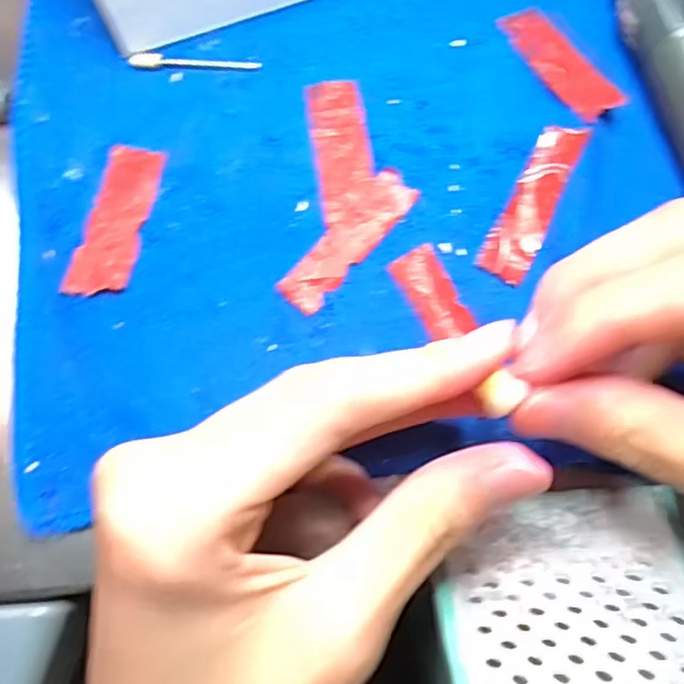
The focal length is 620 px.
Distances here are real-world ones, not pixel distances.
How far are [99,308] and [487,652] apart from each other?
0.523 feet

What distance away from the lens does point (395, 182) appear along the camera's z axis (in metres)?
0.224

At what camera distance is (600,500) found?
18.8 centimetres

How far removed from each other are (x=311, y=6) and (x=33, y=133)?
117mm

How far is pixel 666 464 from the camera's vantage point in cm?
13.9

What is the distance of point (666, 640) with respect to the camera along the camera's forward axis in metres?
0.158

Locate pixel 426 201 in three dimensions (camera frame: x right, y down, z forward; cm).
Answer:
(3.0, -5.0, 22.3)

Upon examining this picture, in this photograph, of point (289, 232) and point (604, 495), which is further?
point (289, 232)

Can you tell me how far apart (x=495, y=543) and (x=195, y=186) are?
158 millimetres

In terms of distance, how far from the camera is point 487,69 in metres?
0.236

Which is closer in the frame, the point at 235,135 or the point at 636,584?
the point at 636,584

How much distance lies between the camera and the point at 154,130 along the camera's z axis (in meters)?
0.233

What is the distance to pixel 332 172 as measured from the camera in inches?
8.89

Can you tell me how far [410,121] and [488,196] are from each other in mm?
42

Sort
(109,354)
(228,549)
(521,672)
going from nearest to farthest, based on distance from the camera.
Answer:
1. (228,549)
2. (521,672)
3. (109,354)

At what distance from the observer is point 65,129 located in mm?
233

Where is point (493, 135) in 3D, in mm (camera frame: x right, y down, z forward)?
(55, -75, 228)

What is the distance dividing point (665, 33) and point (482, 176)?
0.253 feet

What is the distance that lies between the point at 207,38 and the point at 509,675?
0.239 m

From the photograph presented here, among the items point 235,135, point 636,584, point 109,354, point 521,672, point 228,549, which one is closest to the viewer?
point 228,549

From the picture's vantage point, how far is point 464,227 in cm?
21.9

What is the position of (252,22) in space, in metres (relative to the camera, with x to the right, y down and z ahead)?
(-0.035, -0.126, 0.247)

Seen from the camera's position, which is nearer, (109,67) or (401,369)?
(401,369)
